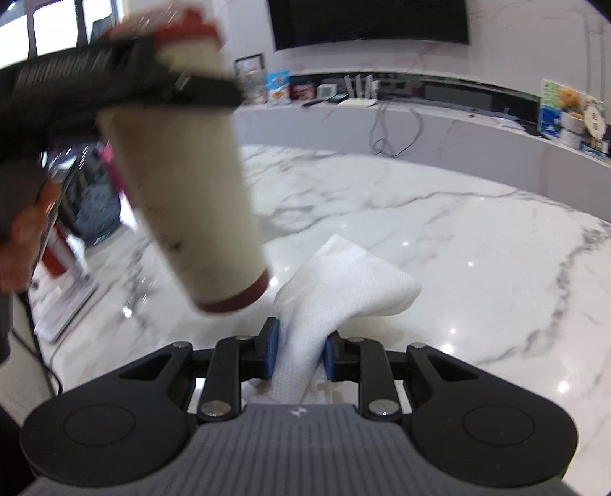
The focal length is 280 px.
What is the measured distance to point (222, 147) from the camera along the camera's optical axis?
0.131 meters

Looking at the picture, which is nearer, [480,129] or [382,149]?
[480,129]

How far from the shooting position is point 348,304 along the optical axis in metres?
0.126

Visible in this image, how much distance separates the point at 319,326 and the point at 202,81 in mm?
119

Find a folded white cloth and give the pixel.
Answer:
[344,282]

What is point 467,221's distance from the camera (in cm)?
29.7

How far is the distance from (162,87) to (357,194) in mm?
315

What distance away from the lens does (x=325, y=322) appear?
0.119m

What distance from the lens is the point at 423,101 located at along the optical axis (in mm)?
1286

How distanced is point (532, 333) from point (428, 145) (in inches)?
50.88

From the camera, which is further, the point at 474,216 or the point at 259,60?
the point at 259,60

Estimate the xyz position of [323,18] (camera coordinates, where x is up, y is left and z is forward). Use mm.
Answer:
(1338, -125, 1185)

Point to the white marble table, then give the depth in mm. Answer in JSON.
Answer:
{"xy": [439, 244], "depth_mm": 271}

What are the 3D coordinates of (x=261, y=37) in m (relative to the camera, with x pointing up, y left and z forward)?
(1.519, 0.272, 1.530)

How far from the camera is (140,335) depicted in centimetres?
22.8

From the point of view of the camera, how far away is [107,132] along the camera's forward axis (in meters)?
0.109

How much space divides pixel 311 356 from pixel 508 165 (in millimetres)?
1393

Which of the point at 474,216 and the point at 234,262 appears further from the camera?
the point at 474,216

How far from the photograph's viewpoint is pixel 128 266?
317 millimetres

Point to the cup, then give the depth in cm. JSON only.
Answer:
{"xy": [183, 183], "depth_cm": 12.6}
